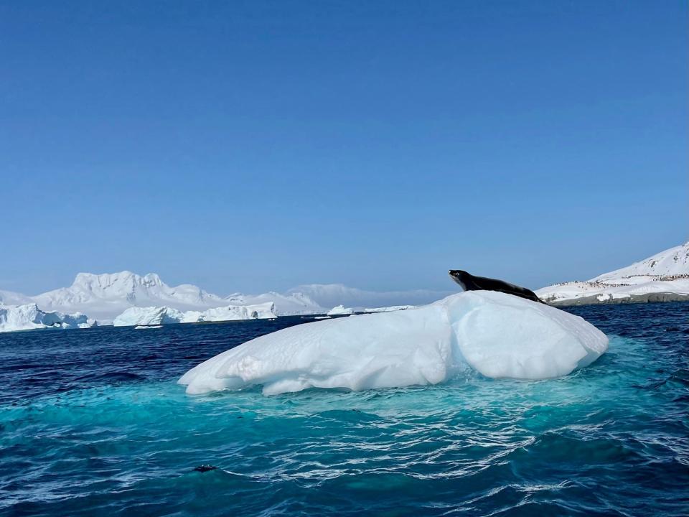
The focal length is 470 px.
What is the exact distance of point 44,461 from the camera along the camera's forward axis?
779 cm

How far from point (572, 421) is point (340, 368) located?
16.7ft

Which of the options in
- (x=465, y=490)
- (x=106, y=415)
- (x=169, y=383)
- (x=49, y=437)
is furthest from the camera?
(x=169, y=383)

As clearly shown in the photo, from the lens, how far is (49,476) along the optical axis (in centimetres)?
702

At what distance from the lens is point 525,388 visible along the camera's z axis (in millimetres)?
10516

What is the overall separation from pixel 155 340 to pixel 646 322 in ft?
125

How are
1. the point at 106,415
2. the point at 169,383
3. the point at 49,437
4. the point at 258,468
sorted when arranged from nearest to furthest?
the point at 258,468 → the point at 49,437 → the point at 106,415 → the point at 169,383

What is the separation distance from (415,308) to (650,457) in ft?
25.3

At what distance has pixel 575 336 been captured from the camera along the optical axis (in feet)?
38.2

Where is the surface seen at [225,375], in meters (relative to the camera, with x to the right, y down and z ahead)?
(-3.02, 2.97, 12.05)

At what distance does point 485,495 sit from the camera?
17.4ft

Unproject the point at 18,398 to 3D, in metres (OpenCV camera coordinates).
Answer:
(-9.63, 4.14, 13.98)

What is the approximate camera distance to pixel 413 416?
8.76m

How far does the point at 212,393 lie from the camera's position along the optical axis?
1230cm

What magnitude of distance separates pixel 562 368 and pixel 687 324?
790 inches

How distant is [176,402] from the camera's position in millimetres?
11562

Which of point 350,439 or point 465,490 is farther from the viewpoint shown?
point 350,439

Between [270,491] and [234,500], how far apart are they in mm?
443

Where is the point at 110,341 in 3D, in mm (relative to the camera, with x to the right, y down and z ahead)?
(-23206, 8234, 47031)

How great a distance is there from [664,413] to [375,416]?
4.99 meters

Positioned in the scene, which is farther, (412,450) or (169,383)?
(169,383)

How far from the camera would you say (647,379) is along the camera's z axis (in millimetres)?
10945

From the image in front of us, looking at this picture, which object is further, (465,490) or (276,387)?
(276,387)
